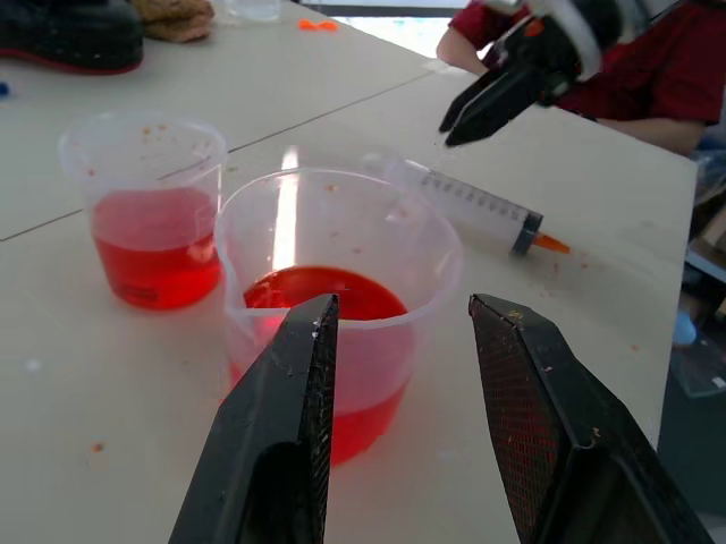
nearer of point (361, 212) and point (684, 230): point (361, 212)
point (140, 329) z distance from camera (inches): 9.6
depth reading for point (575, 288) (inches): 13.4
